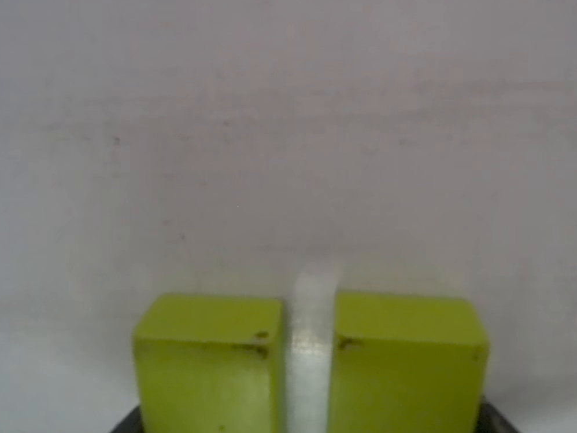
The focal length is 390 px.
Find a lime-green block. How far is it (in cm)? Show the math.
Location: (210, 357)
Edges: (144, 426), (284, 425)
Apparent size = sqrt((284 - 144)^2 + (426 - 425)^2) = 140 px
True size: about 2.9 cm
Distance from the camera = focal length * true size / apparent size = 390 * 2.9 / 140 = 8.1 cm
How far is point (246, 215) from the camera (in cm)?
8.4
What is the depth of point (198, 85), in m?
0.07
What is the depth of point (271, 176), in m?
0.08
